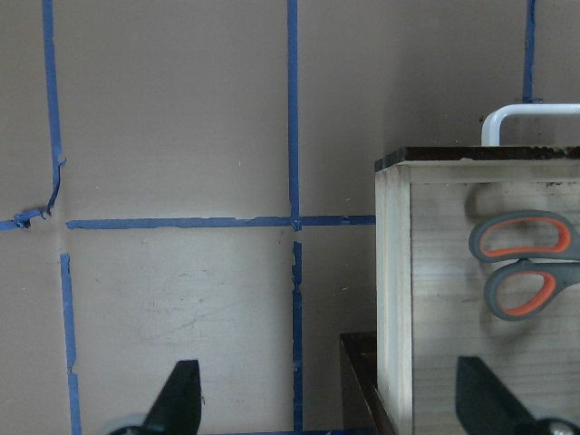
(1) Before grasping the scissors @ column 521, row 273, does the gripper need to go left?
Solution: no
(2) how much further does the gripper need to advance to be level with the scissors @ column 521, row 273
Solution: Estimated 6.6in.
